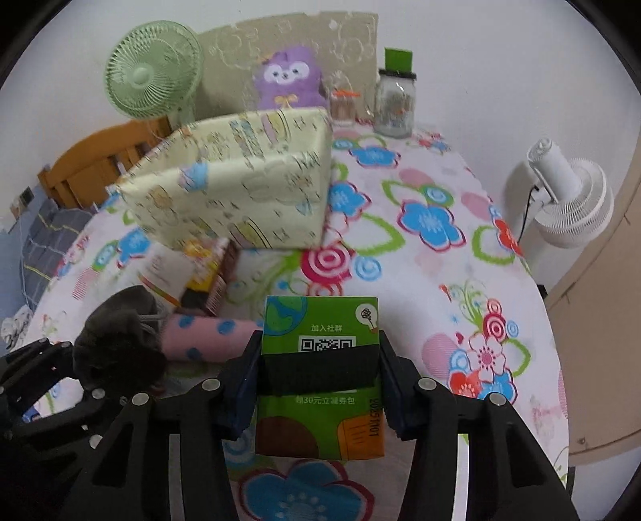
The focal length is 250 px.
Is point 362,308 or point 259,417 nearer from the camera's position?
point 259,417

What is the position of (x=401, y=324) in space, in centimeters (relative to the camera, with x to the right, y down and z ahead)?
(6.5, 4.0, 18.4)

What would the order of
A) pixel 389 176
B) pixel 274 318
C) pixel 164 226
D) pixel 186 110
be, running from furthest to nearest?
pixel 186 110
pixel 389 176
pixel 164 226
pixel 274 318

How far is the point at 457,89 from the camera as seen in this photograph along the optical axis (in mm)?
399

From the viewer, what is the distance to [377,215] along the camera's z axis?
266 mm

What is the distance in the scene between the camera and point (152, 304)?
12.7cm

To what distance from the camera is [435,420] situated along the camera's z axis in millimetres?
57

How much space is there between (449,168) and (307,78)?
321 mm

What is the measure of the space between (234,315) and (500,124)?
0.74 metres

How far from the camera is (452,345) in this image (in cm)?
17.0

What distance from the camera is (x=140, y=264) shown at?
0.782ft

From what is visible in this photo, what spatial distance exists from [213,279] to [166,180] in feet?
0.31

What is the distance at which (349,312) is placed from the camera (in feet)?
0.35

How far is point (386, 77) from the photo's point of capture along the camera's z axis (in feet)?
1.08

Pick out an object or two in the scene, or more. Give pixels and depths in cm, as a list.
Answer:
- green tissue pack (319, 424): 8.2 cm

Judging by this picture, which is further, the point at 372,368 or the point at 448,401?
the point at 372,368

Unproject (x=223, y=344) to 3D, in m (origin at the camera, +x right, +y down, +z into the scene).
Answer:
(-0.065, 0.047, 0.155)

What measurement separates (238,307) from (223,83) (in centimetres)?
58.9
